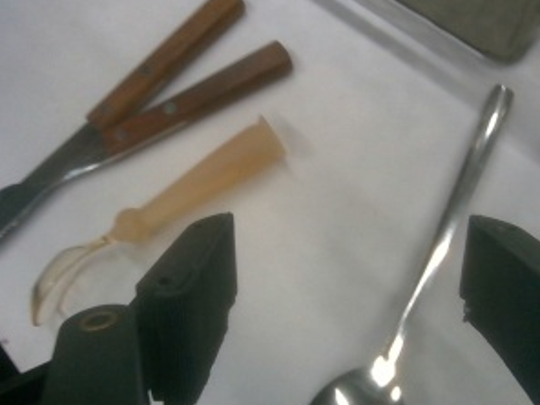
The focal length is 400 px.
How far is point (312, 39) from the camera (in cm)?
20.0
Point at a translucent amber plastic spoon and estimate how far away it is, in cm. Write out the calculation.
Pixel: (252, 148)
Edges: (31, 301), (274, 133)
Size in pixels = √((274 − 31)² + (301 − 133)²) = 295 px
Physical size ≈ 11.8 cm
Depth = focal length × physical size ÷ size in pixels = 400 × 11.8 ÷ 295 = 16.0 cm
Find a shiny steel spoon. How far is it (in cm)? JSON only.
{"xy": [358, 404], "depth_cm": 14.1}
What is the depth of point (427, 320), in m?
0.157
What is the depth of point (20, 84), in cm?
21.5
